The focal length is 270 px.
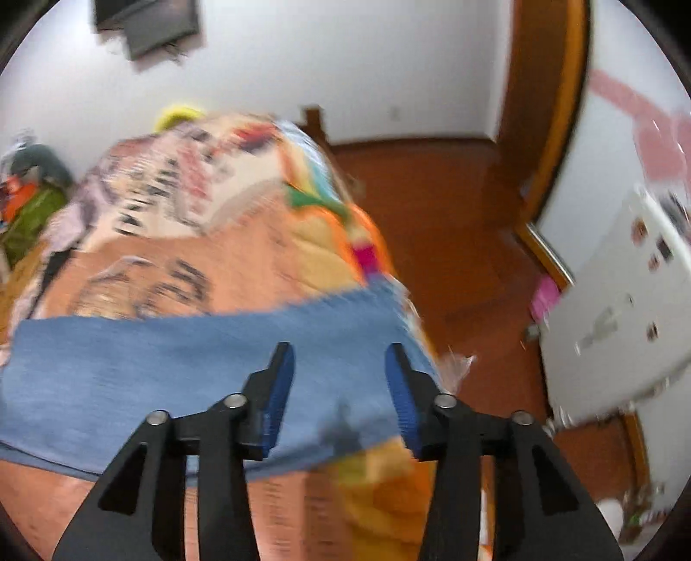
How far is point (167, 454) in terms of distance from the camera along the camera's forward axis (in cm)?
5.1

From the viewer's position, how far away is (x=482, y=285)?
873mm

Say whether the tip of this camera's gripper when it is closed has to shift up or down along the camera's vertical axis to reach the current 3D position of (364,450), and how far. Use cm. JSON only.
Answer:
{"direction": "down", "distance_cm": 9.3}

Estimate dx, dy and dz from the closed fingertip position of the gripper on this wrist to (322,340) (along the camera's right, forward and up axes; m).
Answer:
(-0.013, 0.097, -0.010)

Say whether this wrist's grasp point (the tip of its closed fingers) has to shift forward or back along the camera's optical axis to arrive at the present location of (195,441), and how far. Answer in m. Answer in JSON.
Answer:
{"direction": "back", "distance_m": 0.071}

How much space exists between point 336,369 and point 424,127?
186.2 cm

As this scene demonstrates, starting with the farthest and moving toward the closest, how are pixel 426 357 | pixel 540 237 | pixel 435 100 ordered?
pixel 435 100 → pixel 540 237 → pixel 426 357

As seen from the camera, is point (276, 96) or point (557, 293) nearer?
point (557, 293)

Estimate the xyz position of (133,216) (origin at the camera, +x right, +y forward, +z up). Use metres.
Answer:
(-0.331, 0.329, 0.114)

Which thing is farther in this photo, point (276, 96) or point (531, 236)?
point (276, 96)

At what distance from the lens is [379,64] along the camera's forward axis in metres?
1.126

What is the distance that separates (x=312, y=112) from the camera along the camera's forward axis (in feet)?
2.501

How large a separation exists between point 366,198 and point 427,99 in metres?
0.939

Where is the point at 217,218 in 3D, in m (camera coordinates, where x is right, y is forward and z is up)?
(-0.172, 0.347, 0.097)

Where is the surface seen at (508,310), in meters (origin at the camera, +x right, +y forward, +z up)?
(0.612, 0.801, -0.086)

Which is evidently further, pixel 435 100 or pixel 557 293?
pixel 435 100

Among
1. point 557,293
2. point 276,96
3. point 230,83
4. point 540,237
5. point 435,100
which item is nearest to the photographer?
point 557,293

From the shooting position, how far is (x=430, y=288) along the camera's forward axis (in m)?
0.883

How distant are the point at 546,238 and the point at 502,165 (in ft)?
2.996

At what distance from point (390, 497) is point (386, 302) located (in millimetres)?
177

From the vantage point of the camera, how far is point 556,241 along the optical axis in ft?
2.563

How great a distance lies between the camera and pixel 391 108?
1.384 metres

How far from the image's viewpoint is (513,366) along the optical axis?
0.682 m

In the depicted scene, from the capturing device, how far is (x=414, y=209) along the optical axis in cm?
114.7

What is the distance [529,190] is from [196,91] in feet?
6.214

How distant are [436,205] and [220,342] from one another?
1191mm

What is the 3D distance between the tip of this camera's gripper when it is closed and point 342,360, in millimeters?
91
